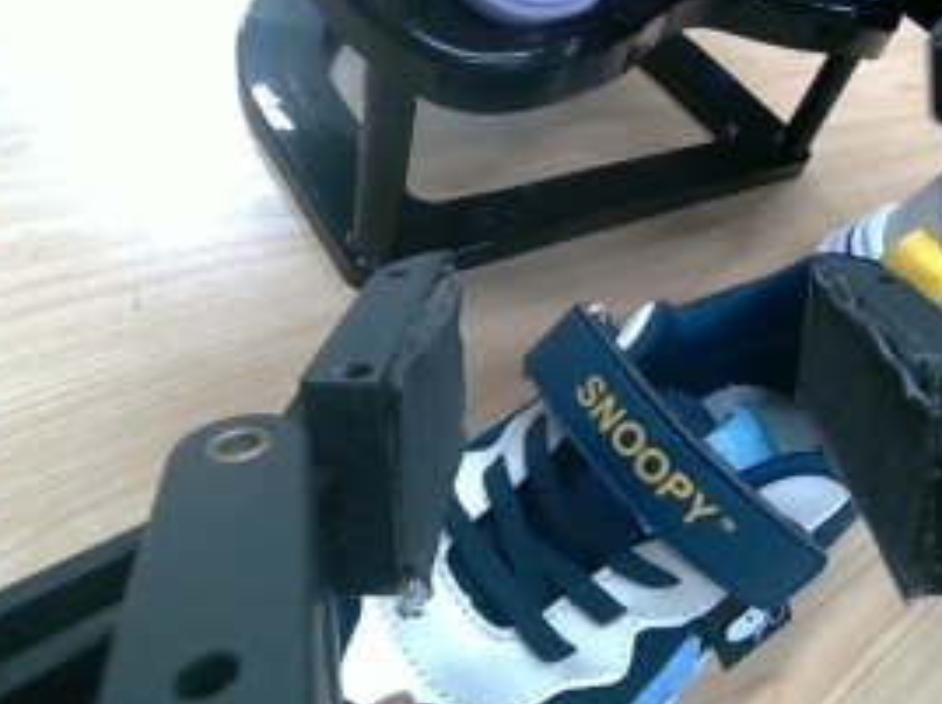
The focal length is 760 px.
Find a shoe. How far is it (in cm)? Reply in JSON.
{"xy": [649, 516], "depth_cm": 16.4}
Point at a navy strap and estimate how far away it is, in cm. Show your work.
Pixel: (740, 544)
Endpoints: (630, 504), (695, 440)
Size in pixels = sqrt((695 - 630)^2 + (504 - 440)^2) = 91 px
True size ≈ 2.0 cm
Depth = focal length * true size / size in pixels = 760 * 2.0 / 91 = 16.7 cm
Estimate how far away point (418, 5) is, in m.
0.21
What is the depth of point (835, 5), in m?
0.31
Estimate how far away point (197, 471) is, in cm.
7.0
